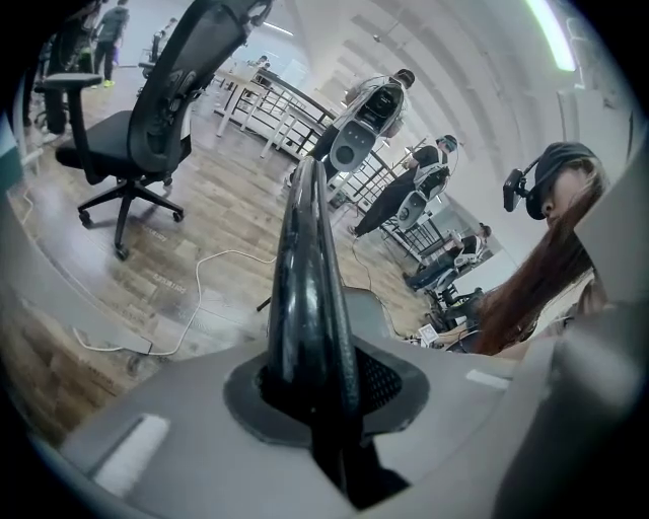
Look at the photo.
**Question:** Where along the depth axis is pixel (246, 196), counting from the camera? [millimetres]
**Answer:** 1178 millimetres

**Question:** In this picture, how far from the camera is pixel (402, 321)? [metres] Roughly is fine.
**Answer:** 1.62 metres

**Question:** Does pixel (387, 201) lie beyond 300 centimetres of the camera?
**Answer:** no

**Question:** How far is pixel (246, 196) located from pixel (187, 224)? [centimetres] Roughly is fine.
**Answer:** 59 centimetres

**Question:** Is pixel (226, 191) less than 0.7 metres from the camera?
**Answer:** no

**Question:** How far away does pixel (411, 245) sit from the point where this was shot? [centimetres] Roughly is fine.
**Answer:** 395 centimetres

